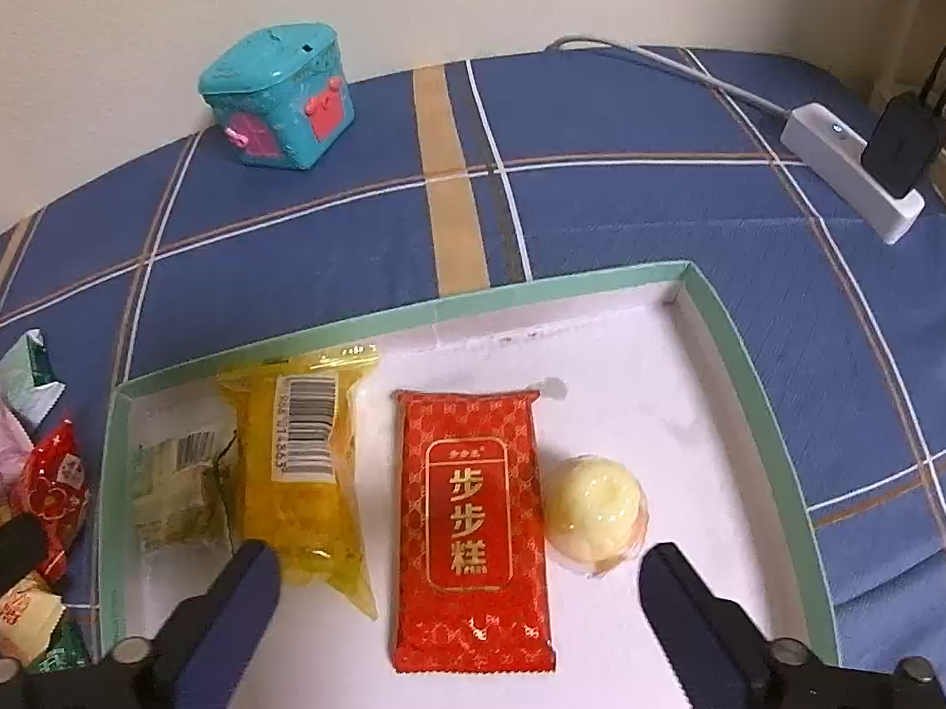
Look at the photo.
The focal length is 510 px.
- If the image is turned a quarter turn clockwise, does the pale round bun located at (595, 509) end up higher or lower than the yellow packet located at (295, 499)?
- lower
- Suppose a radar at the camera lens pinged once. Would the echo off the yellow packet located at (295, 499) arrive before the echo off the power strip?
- yes
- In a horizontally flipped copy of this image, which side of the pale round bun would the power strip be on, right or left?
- left
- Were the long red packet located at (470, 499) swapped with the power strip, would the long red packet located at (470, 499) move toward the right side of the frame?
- yes
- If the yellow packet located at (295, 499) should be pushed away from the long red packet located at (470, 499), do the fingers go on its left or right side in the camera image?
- right
